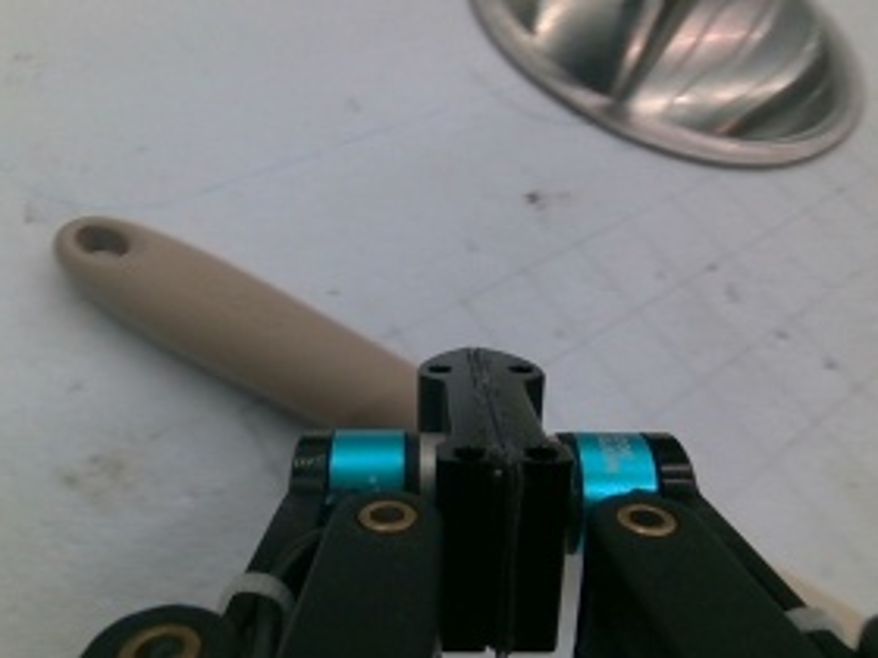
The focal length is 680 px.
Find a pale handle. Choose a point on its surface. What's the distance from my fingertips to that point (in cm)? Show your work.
Where the fingertips would meet: pixel (466, 421), depth ≈ 11.4 cm
Pale handle: pixel (180, 292), depth ≈ 13.8 cm
Ahead = object depth − fingertip depth = 13.8 − 11.4 = 2.4 cm
Right of the fingertips ≈ -5.6 cm
Down from the fingertips ≈ -2.4 cm
Straight-line distance = √(ahead² + right² + down²) = √(2.4² + (-5.6)² + (-2.4)²) = 6.5 cm
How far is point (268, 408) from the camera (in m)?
0.141
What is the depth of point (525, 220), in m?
0.183
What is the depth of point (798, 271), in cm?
19.3
